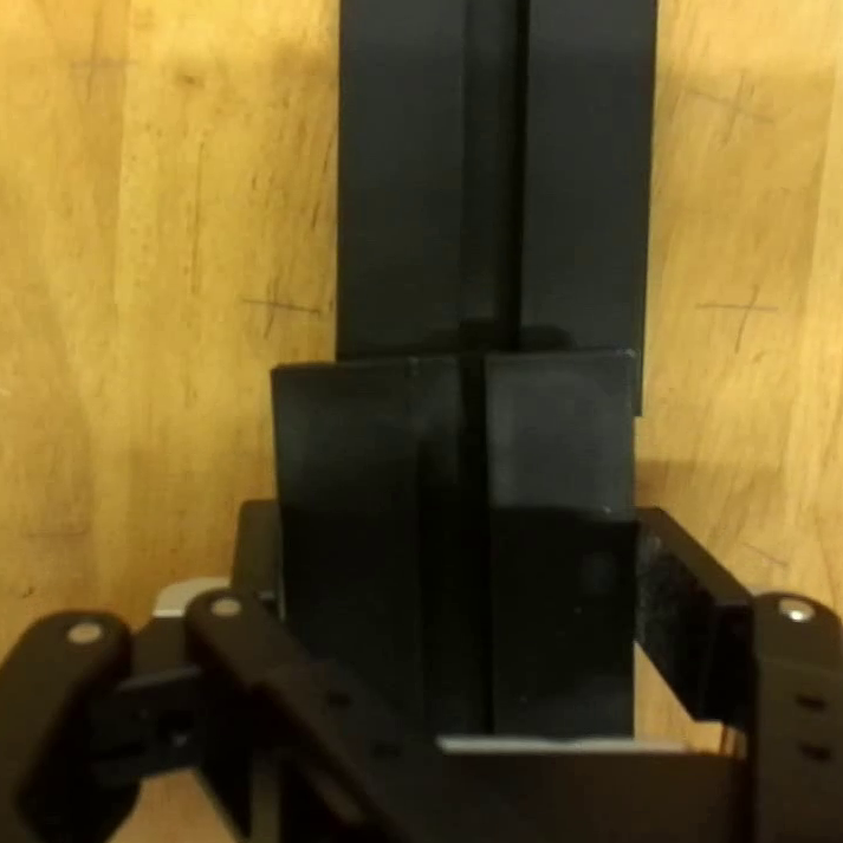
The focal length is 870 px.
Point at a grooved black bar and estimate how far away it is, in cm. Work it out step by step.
Position in the image: (592, 157)
Opposite edges: (525, 176), (649, 180)
Span in pixels = sqrt((649 - 525)^2 + (180 - 176)^2) = 124 px
Actual span: about 2.3 cm
Depth = focal length * actual span / span in pixels = 870 * 2.3 / 124 = 16.1 cm
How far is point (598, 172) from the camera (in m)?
0.158
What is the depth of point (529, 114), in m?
0.155
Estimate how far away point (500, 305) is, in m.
0.164
